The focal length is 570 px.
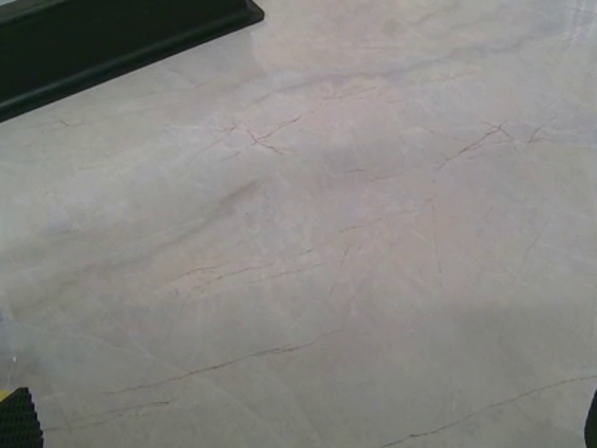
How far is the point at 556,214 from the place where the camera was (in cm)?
19.6

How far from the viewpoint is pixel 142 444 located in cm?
16.0

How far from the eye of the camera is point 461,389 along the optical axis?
0.531ft

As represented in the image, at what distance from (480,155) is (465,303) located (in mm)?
66

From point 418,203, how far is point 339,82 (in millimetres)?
76

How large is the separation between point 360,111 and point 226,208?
0.073 meters

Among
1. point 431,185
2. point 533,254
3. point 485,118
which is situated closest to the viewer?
point 533,254

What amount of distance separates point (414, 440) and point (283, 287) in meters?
0.062

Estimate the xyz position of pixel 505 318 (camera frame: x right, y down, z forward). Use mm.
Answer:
(64, 29, 174)

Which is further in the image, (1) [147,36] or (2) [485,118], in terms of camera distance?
(1) [147,36]

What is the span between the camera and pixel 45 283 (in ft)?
0.641

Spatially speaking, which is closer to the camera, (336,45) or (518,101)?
(518,101)

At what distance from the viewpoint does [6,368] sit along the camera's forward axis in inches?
6.96

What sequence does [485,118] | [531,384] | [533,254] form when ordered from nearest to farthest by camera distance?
[531,384]
[533,254]
[485,118]

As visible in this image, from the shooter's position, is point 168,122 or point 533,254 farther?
point 168,122

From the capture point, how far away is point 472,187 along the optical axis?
20.7 cm

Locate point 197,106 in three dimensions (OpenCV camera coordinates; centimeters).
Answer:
(-4.4, -5.1, 24.6)

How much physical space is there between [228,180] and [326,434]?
0.337 feet

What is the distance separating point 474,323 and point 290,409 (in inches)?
2.43

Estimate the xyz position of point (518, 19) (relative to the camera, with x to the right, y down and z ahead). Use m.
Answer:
(0.107, -0.100, 0.269)

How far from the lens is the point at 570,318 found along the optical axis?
6.78 inches

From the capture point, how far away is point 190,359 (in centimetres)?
17.4

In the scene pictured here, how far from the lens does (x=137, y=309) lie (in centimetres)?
18.6
